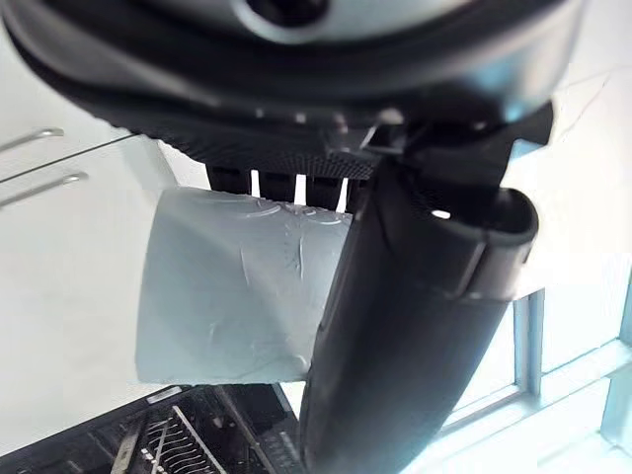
Operator: How far off is the surface at <560, 109> from whoever took this picture? A rough figure will do. Use a full sentence.
Robot: The distance between the camera and the surface at <560, 109> comes out to 30 inches.
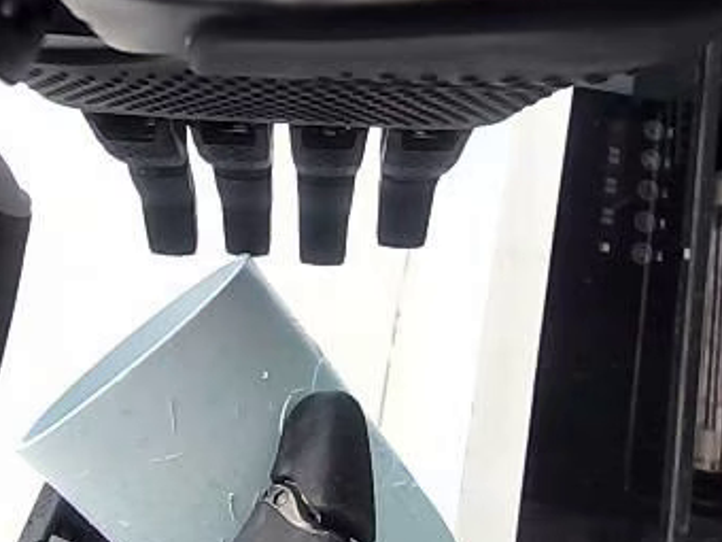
Operator: How far off is the surface at <659, 445> from whoever took this picture? A rough figure will do. Use a full sentence.
Robot: The distance between the camera and the surface at <659, 445> comes out to 18 inches.
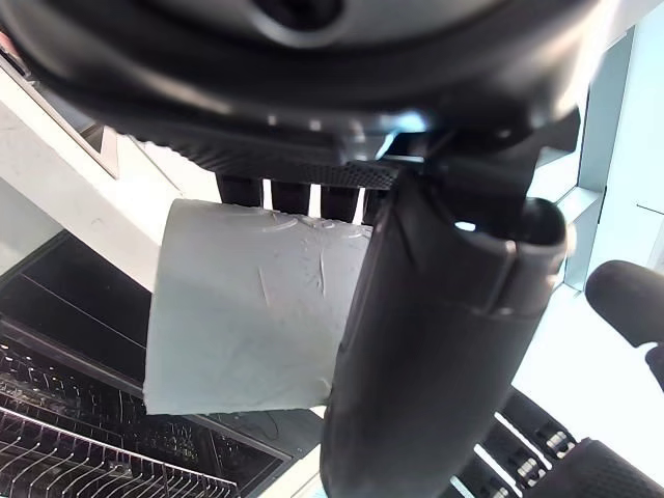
Operator: How far off is the surface at <392, 349> from whoever took this picture? A rough figure will do. Use a full sentence.
Robot: The distance between the camera and the surface at <392, 349> comes out to 3 inches.
